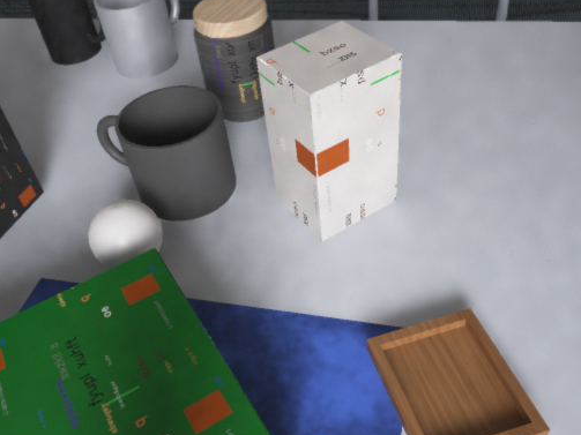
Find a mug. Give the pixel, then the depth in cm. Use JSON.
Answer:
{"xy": [179, 167], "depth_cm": 47.2}

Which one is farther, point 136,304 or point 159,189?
point 159,189

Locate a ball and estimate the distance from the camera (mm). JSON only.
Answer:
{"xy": [124, 232], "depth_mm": 438}

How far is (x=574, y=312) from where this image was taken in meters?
0.414

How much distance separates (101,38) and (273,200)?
351 millimetres

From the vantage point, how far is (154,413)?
0.322 meters

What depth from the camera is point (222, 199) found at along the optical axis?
1.698ft

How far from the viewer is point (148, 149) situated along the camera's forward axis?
1.504 ft

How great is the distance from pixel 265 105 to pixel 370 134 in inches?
3.23

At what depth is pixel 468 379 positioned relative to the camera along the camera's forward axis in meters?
0.381

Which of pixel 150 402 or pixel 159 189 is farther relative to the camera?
pixel 159 189

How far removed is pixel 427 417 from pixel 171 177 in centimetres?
26.0

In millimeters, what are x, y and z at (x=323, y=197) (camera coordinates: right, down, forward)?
(25, -15, 449)

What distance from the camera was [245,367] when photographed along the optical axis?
404mm

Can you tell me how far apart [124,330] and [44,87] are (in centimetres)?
44.7

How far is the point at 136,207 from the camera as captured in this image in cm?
45.2

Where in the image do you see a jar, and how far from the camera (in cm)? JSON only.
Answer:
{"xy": [233, 50], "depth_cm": 54.4}

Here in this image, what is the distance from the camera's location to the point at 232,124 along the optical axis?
1.993ft

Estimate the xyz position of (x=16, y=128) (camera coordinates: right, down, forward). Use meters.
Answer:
(-0.300, -0.097, 0.640)
